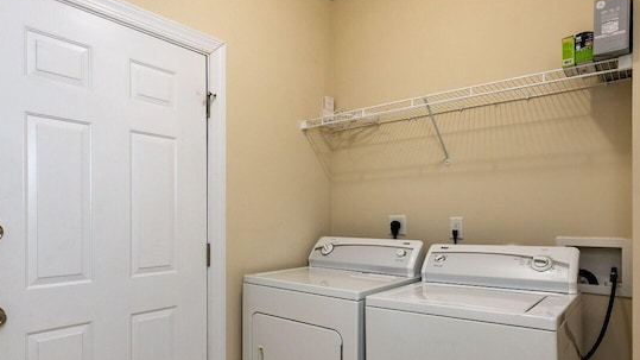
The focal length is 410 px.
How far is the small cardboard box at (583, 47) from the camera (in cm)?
156.4
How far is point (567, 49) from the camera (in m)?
1.628
